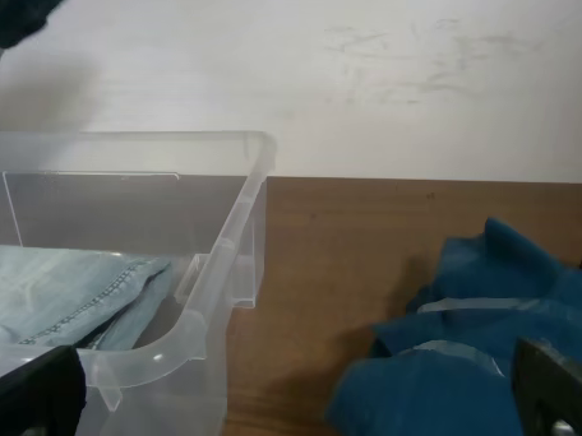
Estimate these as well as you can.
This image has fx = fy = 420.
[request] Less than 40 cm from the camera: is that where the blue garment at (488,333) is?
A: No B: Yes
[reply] B
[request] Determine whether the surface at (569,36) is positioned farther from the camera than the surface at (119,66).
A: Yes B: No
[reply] B
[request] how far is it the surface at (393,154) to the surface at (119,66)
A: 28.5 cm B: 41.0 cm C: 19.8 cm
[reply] B
